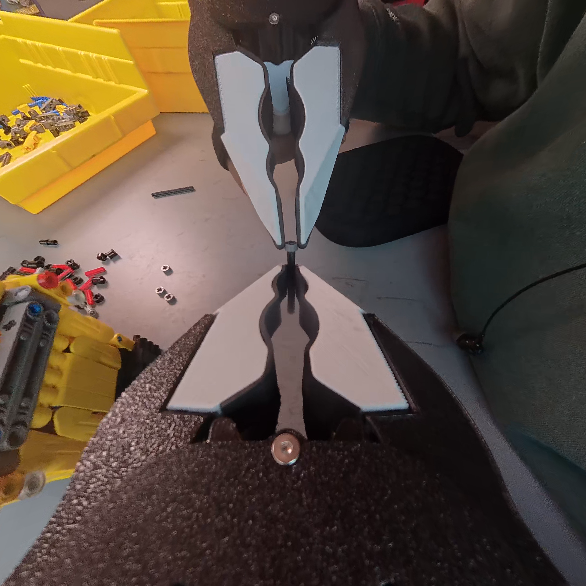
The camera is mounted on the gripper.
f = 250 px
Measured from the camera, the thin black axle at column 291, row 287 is 14.0cm away.
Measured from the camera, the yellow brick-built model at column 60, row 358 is 11.3cm away.
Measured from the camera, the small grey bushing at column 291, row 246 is 13.7cm away.
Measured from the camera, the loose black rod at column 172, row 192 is 28.2cm away.
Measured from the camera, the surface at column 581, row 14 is 16.6cm away.
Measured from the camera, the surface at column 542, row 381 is 13.3cm away.
